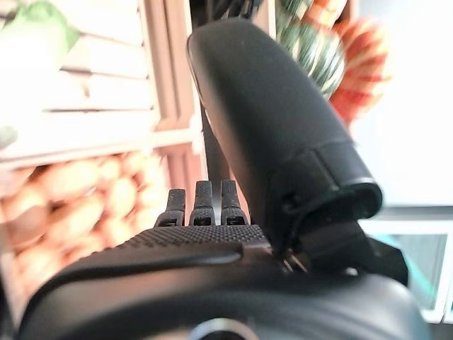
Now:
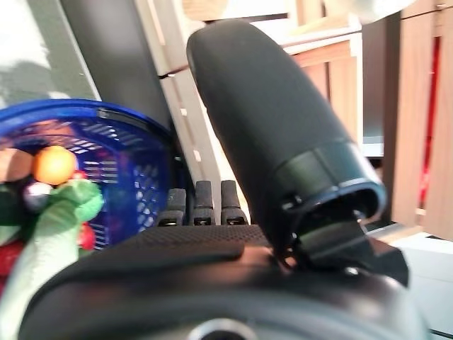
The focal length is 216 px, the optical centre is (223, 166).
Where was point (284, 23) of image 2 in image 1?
[141, 116]
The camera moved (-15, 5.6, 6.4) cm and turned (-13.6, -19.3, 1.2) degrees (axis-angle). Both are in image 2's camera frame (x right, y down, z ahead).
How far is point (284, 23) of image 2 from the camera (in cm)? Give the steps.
Same point in image 1: (141, 116)
Lens distortion: small
With the camera's turn undone = (141, 116) rotated by (13.6, 19.3, -1.2) degrees = (213, 64)
Parallax in x = 213 - 284 = -71 px
Pixels from centre = 213 - 223 = -10 px
Depth = (focal length * move right - pixels from centre * move ahead) / parallax = (216 * (-15) - (-10) * 6.4) / (-71) = (-3240 - (-64)) / (-71) = -3176 / (-71) = 44.7 cm
